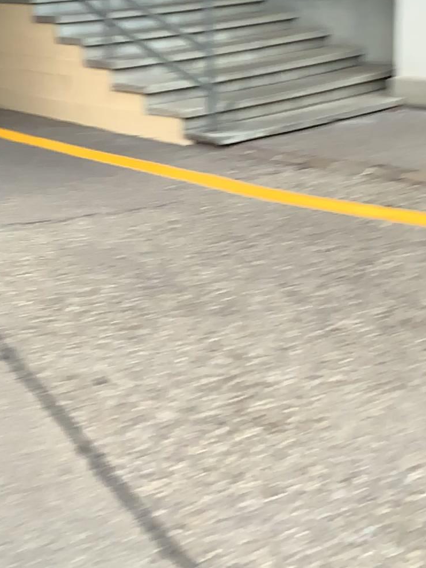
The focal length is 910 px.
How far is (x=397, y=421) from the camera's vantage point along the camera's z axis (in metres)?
2.72

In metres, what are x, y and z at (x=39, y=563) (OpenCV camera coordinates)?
(-0.40, 0.64, 2.15)

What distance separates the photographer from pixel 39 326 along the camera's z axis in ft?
10.8

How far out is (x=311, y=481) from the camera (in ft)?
8.04

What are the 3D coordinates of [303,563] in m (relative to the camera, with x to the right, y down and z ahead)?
(0.20, 0.63, 2.16)

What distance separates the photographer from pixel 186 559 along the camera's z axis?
2.17 metres

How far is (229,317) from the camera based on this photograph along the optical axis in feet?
11.1

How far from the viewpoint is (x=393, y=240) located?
4.10m

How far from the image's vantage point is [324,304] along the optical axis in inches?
137

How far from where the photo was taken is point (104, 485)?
95.6 inches

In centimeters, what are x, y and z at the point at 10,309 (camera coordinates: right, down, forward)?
(-77, 10, 343)

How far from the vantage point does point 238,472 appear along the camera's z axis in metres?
2.49
